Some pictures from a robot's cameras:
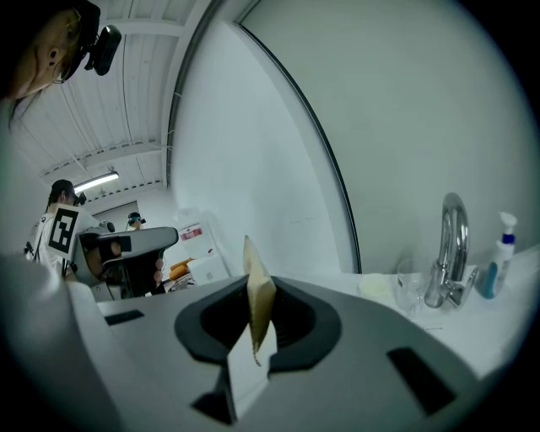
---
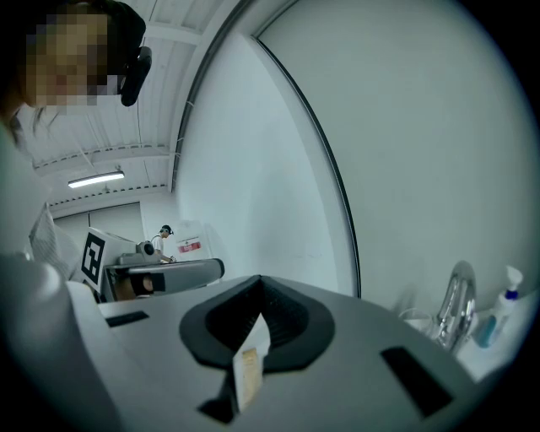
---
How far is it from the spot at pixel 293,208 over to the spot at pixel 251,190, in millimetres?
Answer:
214 mm
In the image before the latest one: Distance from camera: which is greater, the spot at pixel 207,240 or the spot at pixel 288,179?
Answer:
The spot at pixel 207,240
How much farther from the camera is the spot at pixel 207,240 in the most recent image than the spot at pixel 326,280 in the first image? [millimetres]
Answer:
717 mm
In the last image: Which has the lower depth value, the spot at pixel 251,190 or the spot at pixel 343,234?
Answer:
The spot at pixel 343,234
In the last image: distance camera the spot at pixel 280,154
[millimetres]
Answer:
384 mm
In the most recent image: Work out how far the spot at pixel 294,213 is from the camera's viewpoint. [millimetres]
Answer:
384 mm
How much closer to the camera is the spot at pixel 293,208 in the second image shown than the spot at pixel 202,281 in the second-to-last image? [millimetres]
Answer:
508 mm
